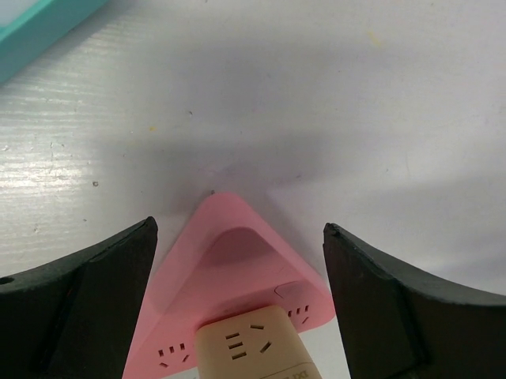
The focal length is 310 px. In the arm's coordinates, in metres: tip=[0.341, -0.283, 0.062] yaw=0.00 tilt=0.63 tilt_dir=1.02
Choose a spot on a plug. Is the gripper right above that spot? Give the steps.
Plug: at (257, 343)
Spot straight below the gripper: (234, 221)
Offset right in the image ≈ 0.006 m
Offset up in the image ≈ -0.065 m
Image right, in the arm's axes = (cos(yaw), sin(yaw)) = (cos(0.00), sin(0.00)) = (1.000, 0.000)
Image up, in the arm's axes = (-sin(yaw), cos(yaw)) = (0.000, 1.000)
Move = offset right × image right + offset up × image up = 0.006 × (1.000, 0.000) + (-0.065) × (0.000, 1.000) = (0.006, -0.065) m
Goal = tip + move = (0.341, -0.283) + (0.006, -0.065) = (0.347, -0.348) m
Length of the move = √(0.006² + (-0.065)²) = 0.065 m
Lined up (within 0.02 m)? 0.065 ≥ 0.02, so no
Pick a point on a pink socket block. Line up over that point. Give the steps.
Pink socket block: at (229, 266)
Spot straight below the gripper: (234, 221)
Offset right in the image ≈ -0.003 m
Offset up in the image ≈ -0.026 m
Image right, in the arm's axes = (cos(yaw), sin(yaw)) = (cos(0.00), sin(0.00)) = (1.000, 0.000)
Image up, in the arm's axes = (-sin(yaw), cos(yaw)) = (0.000, 1.000)
Move = offset right × image right + offset up × image up = -0.003 × (1.000, 0.000) + (-0.026) × (0.000, 1.000) = (-0.003, -0.026) m
Goal = tip + move = (0.341, -0.283) + (-0.003, -0.026) = (0.338, -0.309) m
Length of the move = √((-0.003)² + (-0.026)²) = 0.026 m
Lined up to begin with (within 0.02 m)? 0.026 ≥ 0.02, so no
